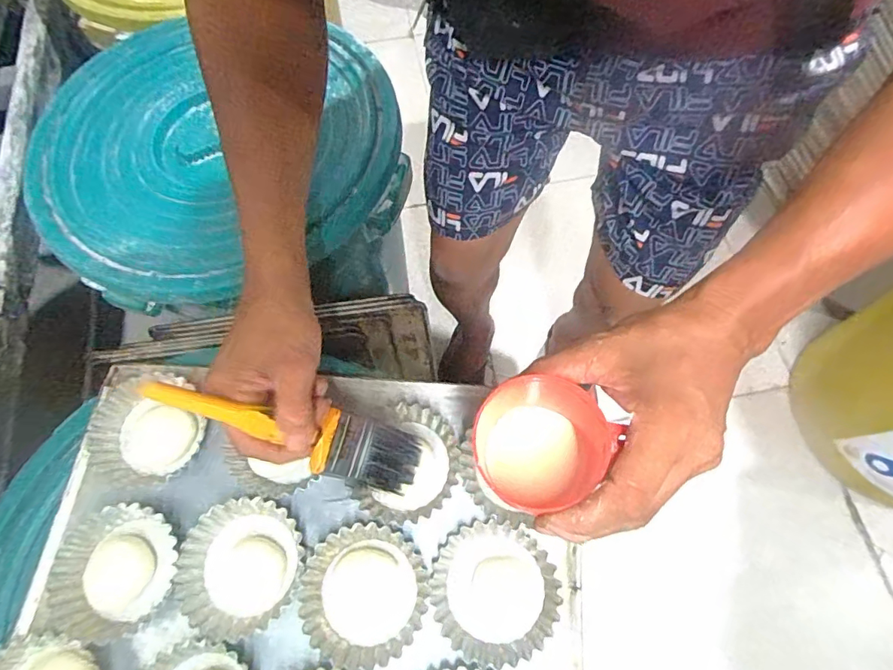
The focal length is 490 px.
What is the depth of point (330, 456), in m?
0.336
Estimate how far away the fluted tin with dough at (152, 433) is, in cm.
44.5
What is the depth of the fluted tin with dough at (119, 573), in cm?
40.0
